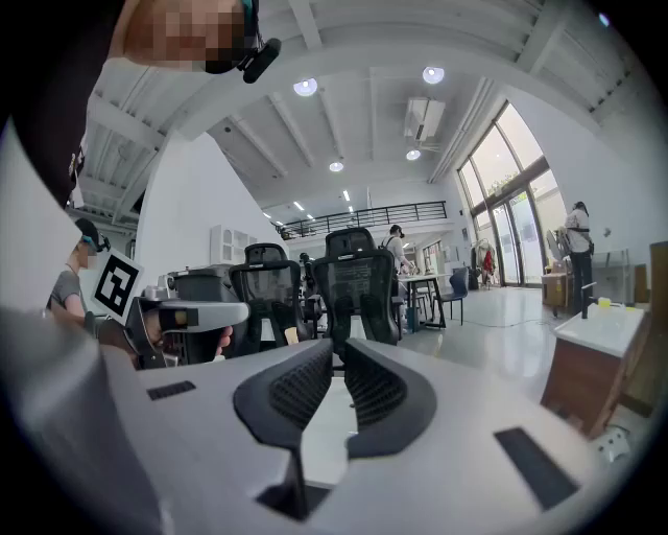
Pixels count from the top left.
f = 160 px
Check whether the distance from the camera to point (207, 247) exceeds 100 cm. Return a boolean. True
Point (243, 187) is how far from the camera? Roughly is fine. About 326 cm
Need depth of point (363, 258) from the camera. Roughly is fine. About 90 cm
Depth estimate for point (214, 199), please. Roughly is fine. About 235 cm
What's the 3D distance point (227, 288) to point (214, 199)? Roughly is fine. About 237 cm
please estimate depth for point (227, 288)
Roughly is fine. About 106 cm
Based on this photo, what's the distance between point (403, 177) and point (460, 178)? Roughly is fine. About 222 cm
